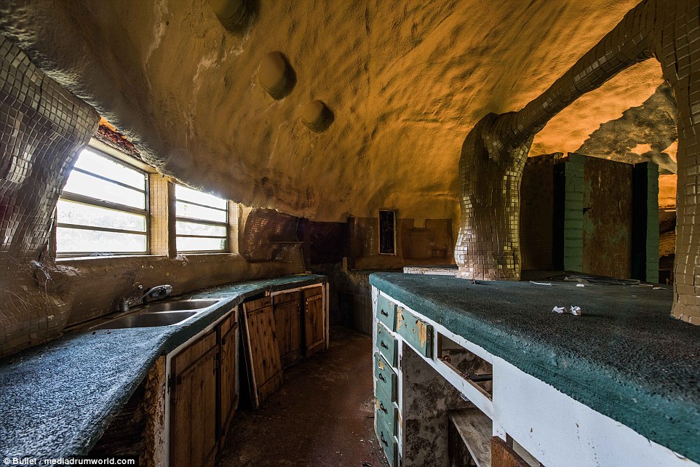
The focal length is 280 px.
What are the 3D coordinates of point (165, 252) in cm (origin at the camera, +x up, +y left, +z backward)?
(-18, 176, -265)

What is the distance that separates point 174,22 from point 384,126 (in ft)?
9.10

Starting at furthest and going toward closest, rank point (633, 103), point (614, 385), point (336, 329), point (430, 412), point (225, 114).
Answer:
point (336, 329) > point (633, 103) > point (225, 114) > point (430, 412) > point (614, 385)

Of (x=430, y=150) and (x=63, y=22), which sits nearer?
(x=63, y=22)

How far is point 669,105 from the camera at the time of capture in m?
3.29

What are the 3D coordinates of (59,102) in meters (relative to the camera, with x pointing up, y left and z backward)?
(0.59, 1.31, -1.25)

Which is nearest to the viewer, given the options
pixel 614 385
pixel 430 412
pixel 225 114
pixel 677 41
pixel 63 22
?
pixel 614 385

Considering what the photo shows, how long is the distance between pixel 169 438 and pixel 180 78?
7.39ft

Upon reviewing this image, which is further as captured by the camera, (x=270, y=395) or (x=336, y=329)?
(x=336, y=329)

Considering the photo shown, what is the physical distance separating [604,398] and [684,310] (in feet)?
1.99

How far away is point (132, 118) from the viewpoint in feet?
5.30

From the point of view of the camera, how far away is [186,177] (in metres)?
2.30

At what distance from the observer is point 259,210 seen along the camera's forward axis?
154 inches

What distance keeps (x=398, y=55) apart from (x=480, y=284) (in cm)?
274

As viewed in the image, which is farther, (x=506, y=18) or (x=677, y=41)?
(x=506, y=18)

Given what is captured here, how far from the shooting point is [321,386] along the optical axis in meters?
3.02

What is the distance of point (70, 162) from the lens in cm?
141

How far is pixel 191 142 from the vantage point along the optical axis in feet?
7.46

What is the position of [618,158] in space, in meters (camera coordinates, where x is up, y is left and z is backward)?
(1.09, -3.93, -4.09)

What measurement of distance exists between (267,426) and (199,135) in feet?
8.31

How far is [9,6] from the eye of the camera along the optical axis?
94 centimetres

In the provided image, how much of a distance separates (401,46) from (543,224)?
2.32m

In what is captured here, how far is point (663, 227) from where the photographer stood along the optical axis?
19.2 feet
